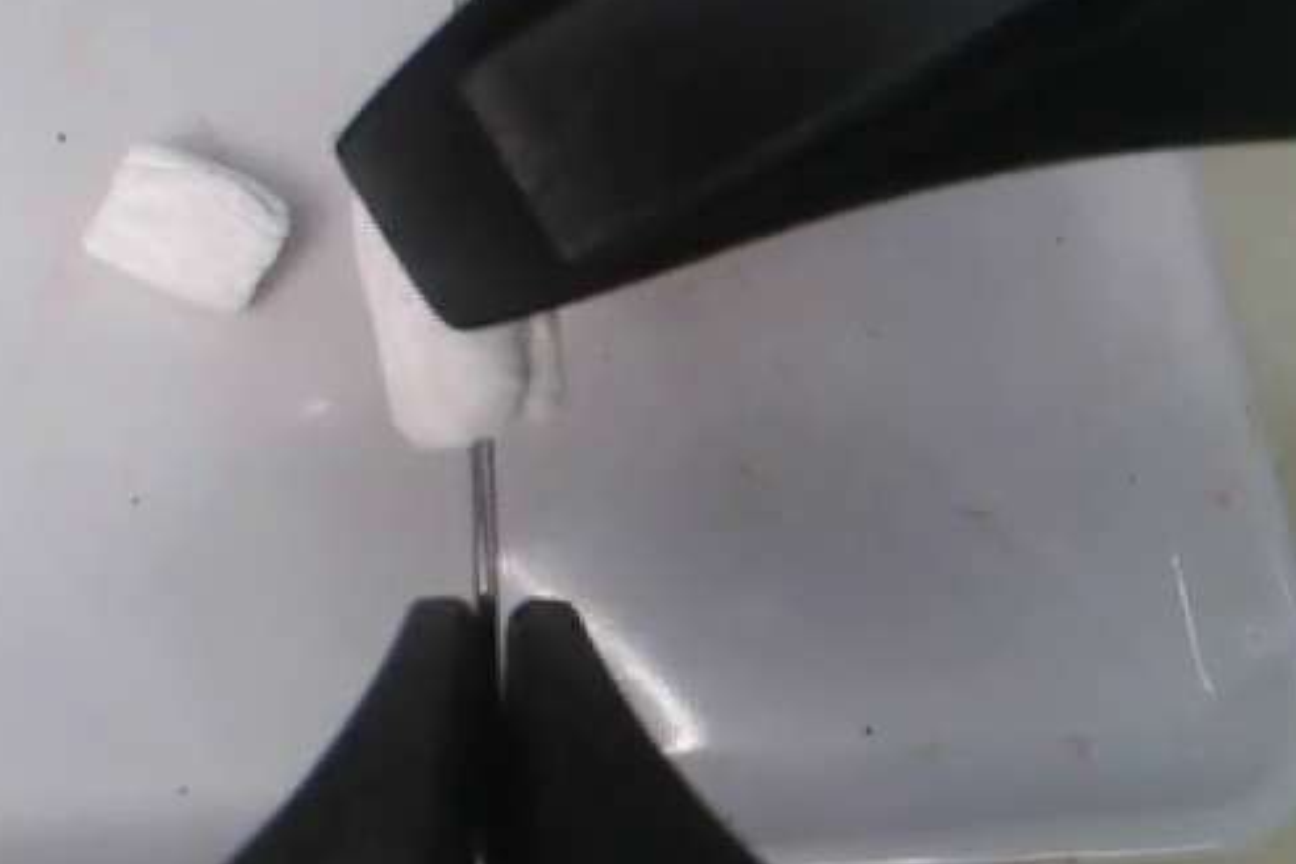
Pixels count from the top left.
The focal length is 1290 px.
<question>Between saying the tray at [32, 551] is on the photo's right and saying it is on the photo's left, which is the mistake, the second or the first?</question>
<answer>the first</answer>
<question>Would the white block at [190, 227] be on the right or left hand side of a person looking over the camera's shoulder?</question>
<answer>left</answer>
